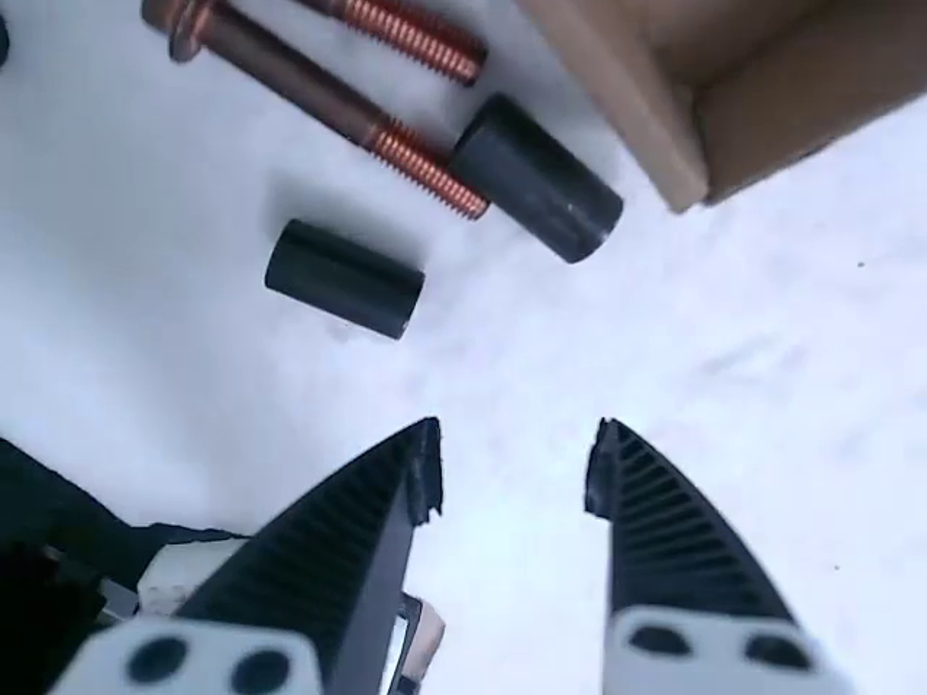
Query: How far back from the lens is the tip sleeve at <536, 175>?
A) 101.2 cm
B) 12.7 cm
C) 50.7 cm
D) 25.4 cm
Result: B)
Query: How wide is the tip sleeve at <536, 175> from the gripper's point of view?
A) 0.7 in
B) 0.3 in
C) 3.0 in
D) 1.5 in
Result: A)
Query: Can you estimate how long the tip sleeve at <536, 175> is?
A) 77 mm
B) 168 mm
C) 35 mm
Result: C)
